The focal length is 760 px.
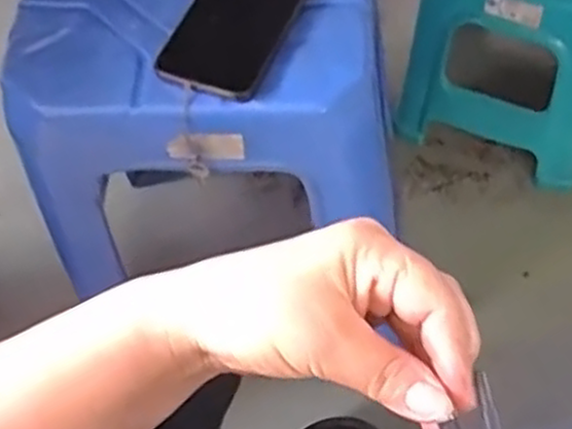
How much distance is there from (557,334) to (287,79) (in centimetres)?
55.6

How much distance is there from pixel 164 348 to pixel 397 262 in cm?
10.1

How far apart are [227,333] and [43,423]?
0.083 meters

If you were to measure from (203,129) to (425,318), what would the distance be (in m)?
0.326

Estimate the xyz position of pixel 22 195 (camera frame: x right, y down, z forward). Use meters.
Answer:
(-0.350, -0.019, 1.082)

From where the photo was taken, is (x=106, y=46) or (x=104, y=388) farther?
(x=106, y=46)

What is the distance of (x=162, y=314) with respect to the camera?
1.032 feet

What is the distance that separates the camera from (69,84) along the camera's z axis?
0.612 m

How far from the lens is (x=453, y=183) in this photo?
3.434 ft

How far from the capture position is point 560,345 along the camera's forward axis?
928 mm

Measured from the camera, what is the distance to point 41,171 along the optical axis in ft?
1.906

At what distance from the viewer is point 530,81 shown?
3.752 ft

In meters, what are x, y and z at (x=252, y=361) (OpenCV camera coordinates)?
(-0.013, 0.059, 0.301)

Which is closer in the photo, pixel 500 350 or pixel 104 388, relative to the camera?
pixel 104 388

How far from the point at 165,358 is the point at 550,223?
2.600 feet

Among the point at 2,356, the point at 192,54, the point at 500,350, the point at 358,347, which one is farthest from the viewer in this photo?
the point at 500,350

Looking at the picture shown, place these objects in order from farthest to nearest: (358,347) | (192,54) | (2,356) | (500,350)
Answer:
(500,350)
(192,54)
(2,356)
(358,347)

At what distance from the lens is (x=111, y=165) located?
0.598 metres

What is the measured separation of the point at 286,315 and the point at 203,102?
308mm

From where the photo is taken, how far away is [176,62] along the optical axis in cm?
58.4

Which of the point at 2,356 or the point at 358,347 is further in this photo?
the point at 2,356

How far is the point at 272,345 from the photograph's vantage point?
0.975 ft

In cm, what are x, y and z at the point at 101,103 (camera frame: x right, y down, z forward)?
(-13.3, -7.9, 59.3)
